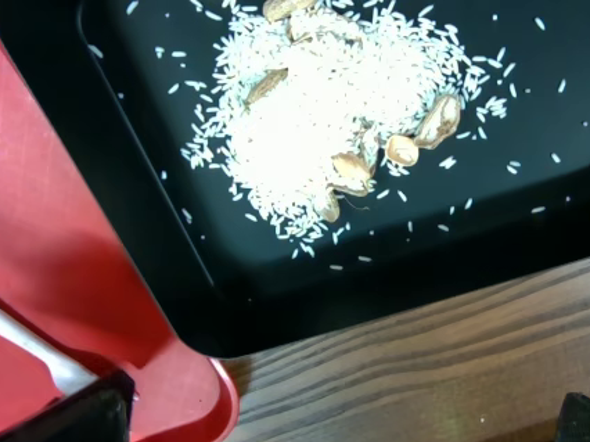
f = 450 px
Looking down the gripper's axis, how far ahead of the tips is the plain brown expanse, in mm? No need to be exact. Answer in JSON. Answer: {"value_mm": 152}
I need to line up with the plain brown expanse. How far sideways, in mm? No need to be exact. Answer in JSON. Positive means right. Answer: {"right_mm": 40}
